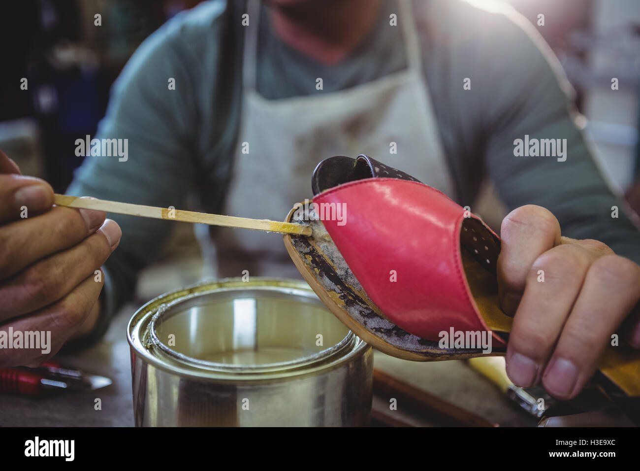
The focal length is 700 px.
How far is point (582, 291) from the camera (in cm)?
31.3
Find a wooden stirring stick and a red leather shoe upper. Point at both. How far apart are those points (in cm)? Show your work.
Wooden stirring stick: pixel (182, 215), depth ≈ 31.1 cm
Red leather shoe upper: pixel (405, 251), depth ≈ 29.6 cm
Difference in the image plane ≈ 9.8 cm
Depth difference = 31.1 - 29.6 = 1.5 cm
Total distance = sqrt(difference in the image plane^2 + depth difference^2) = sqrt(9.8^2 + 1.5^2) = 9.9 cm
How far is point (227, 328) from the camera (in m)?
0.399
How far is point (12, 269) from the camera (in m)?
0.334
